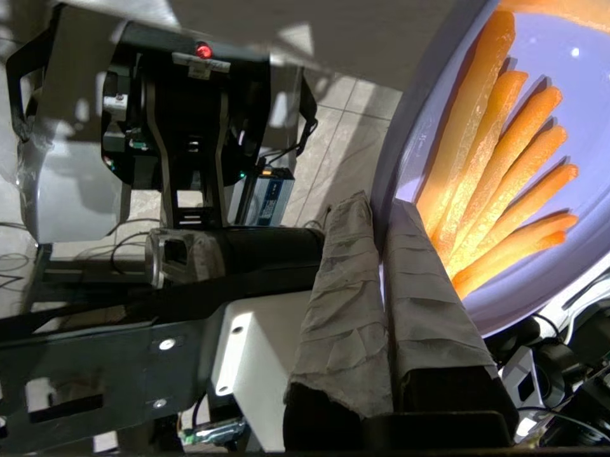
For this image, determine the depth of the fries at x=501, y=158. I need it in mm. Leave out the unit. Answer: 152
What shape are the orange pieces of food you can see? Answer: Long, thin sticks
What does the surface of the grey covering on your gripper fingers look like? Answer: It is wrinkled and creased, like wrapped tape.
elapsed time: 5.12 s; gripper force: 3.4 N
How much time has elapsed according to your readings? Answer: The elapsed time is 5.12 s.
In terms of depth, which comes first from the camera: the spot at x=379, y=75 or the spot at x=582, y=231? Answer: spot at x=582, y=231
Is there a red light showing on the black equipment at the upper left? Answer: Yes, there is.
Assess if the spot at x=528, y=66 is at a larger distance from the camera than the spot at x=7, y=306. (Y/N) Answer: N
